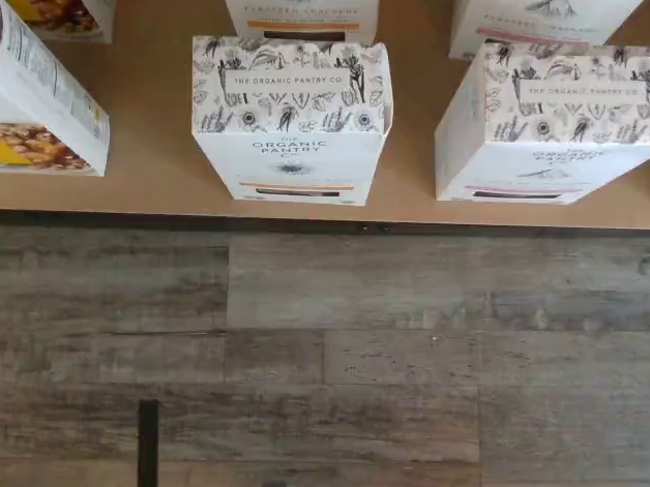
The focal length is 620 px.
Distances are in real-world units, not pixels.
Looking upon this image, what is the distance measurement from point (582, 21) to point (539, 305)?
269 mm

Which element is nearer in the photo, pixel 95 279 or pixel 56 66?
pixel 56 66

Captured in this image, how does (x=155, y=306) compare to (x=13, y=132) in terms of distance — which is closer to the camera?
(x=13, y=132)

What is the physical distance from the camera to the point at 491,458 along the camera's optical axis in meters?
0.594

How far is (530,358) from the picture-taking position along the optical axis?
610 millimetres

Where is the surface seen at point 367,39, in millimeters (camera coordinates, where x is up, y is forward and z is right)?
(179, 553, 38)

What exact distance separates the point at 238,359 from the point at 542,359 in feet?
0.980

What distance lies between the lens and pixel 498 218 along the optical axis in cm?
56.6

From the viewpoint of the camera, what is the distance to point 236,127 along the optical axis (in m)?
0.387

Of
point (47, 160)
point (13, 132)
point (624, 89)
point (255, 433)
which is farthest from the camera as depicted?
point (255, 433)

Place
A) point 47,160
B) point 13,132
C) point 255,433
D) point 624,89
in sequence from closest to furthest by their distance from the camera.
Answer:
point 624,89 → point 13,132 → point 47,160 → point 255,433

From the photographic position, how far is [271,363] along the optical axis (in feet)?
2.007

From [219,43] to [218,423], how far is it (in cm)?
36.6

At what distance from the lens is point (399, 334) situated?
2.020ft

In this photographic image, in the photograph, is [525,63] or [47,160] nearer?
[525,63]

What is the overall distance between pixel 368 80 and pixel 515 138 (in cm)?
9.8

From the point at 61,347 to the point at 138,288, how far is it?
91 mm

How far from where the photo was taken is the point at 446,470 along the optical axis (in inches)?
23.33

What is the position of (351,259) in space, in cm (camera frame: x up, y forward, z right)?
(-1.6, 63.0, 2.7)

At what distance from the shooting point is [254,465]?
1.956 feet

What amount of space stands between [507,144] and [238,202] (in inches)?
10.29

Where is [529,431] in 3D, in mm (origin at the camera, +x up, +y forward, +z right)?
(-181, 598, 197)

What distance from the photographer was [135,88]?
0.581m
